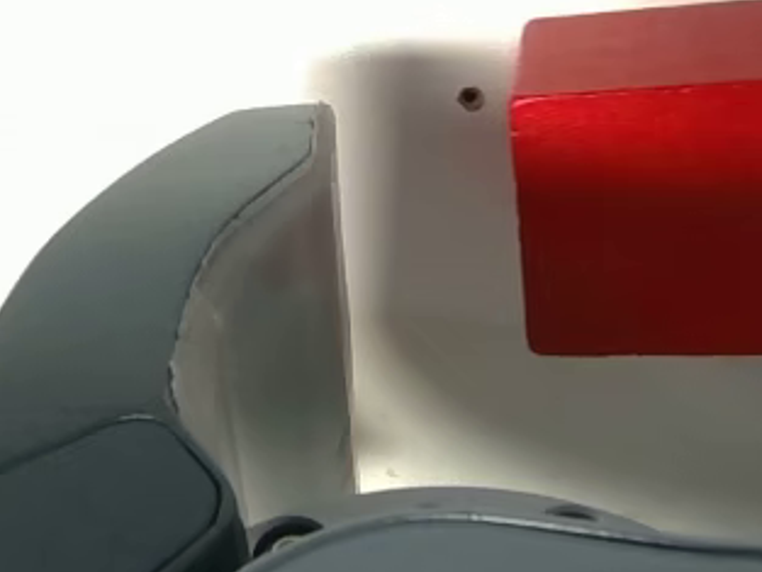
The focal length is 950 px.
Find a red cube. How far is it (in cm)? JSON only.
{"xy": [670, 217], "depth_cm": 12.6}
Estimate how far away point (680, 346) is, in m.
0.13
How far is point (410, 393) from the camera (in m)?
0.20
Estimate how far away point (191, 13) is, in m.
0.17
